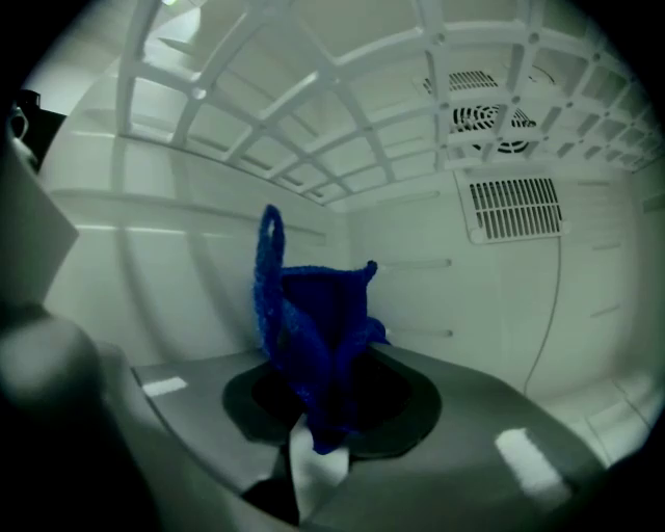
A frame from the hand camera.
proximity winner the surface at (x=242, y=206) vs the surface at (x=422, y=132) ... The surface at (x=242, y=206).
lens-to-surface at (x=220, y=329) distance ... 2.5 inches.
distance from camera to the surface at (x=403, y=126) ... 4.8 inches.
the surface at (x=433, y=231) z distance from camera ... 4.6 inches.
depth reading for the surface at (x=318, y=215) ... 5.5 inches.
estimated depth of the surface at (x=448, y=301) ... 4.3 inches.
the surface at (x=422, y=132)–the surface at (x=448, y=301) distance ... 6.2 inches.
